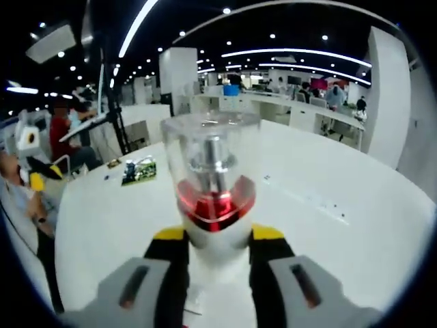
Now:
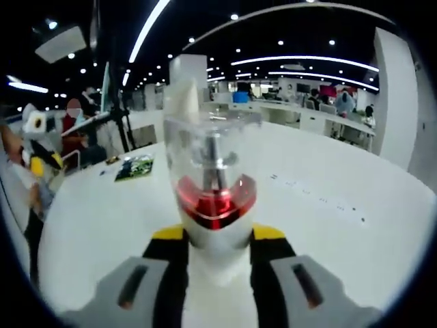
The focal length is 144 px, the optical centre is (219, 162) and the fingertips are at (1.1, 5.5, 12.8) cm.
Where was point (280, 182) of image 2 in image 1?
[273, 182]
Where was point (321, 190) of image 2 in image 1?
[311, 191]
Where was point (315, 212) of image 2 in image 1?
[305, 210]
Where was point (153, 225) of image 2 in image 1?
[155, 227]
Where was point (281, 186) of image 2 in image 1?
[274, 186]
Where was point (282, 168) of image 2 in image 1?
[274, 167]
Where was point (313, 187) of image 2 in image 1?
[304, 187]
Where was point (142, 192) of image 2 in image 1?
[145, 196]
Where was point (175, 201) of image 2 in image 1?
[175, 203]
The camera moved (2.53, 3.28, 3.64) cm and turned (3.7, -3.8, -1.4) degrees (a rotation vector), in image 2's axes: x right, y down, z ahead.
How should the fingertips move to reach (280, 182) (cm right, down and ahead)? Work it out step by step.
Same point in image 1: (273, 182)
Lens distortion: small
Without the rotation = (273, 182) rotated by (-3.7, 3.8, 1.4) degrees = (284, 194)
Shift in y = 194 - 182 = 12 px
Pixels from centre = 194 - 162 = 32 px
Depth = (focal length * move down - pixels from centre * move ahead) / shift = (144 * 3.28 - 32 * 3.64) / 12 = (472.32 - 116.48) / 12 = 355.84 / 12 = 29.7 cm
Right of the camera ≈ 13.7 cm
Down from the camera ≈ 4.3 cm
Offset = (right, down, depth) - fingertips = (13.7, 4.3, 29.7) - (1.1, 5.5, 12.8) = (12.6, -1.2, 16.9) cm
Between the fingers? no
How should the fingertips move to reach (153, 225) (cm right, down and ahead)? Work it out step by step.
Same point in image 1: (155, 227)
Lens distortion: too large to triangulate
Depth by eye ≈ 19.8 cm
Right of the camera ≈ -10.5 cm
Down from the camera ≈ 10.0 cm
Offset = (right, down, depth) - fingertips = (-10.5, 10.0, 19.8) - (1.1, 5.5, 12.8) = (-11.6, 4.5, 7.0) cm
Between the fingers? no
